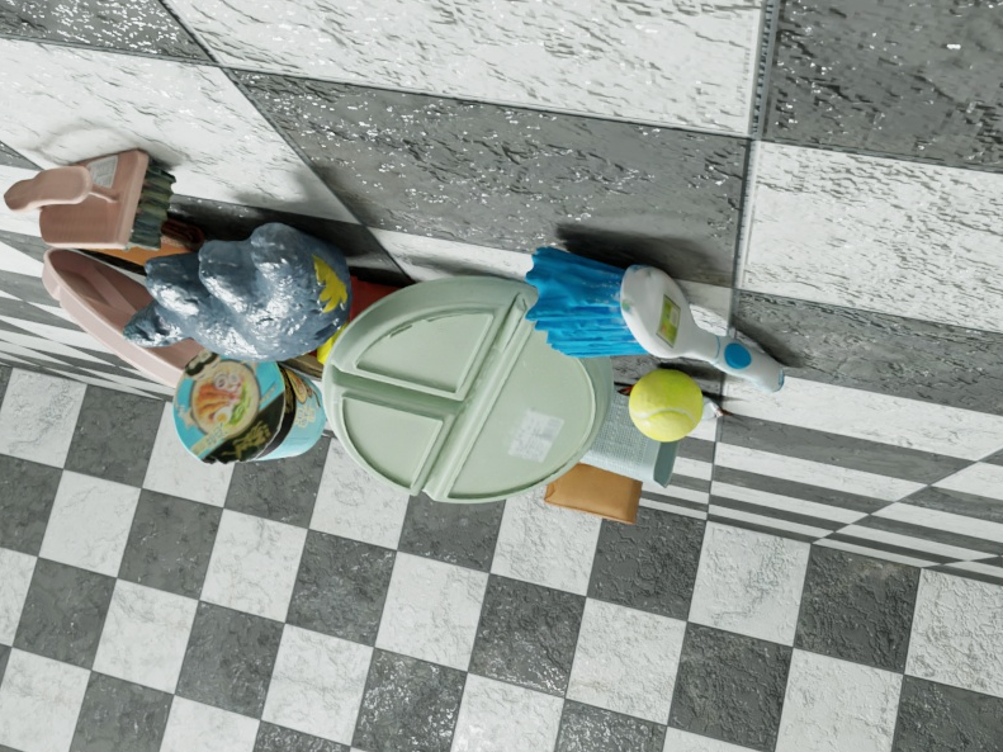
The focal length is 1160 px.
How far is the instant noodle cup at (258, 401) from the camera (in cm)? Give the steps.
Edges: (171, 409), (324, 409)
Actual size across the line of sight ≈ 13.9 cm
Size in pixels = 324 - 171 = 153 px
Distance = focal length · actual size / size in pixels = 1160 · 13.9 / 153 = 105.4 cm
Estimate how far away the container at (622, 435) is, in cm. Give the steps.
Edges: (598, 431), (675, 457)
Actual size across the line of sight ≈ 8.5 cm
Size in pixels = √((675 - 598)² + (457 - 431)²) = 81 px
Distance = focal length · actual size / size in pixels = 1160 · 8.5 / 81 = 121.7 cm
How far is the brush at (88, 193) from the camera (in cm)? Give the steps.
Edges: (3, 196), (171, 196)
Actual size across the line of sight ≈ 11.4 cm
Size in pixels = 171 - 3 = 168 px
Distance = focal length · actual size / size in pixels = 1160 · 11.4 / 168 = 78.7 cm
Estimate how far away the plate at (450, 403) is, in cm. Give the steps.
Edges: (322, 388), (613, 388)
Actual size across the line of sight ≈ 22.7 cm
Size in pixels = 613 - 322 = 291 px
Distance = focal length · actual size / size in pixels = 1160 · 22.7 / 291 = 90.5 cm
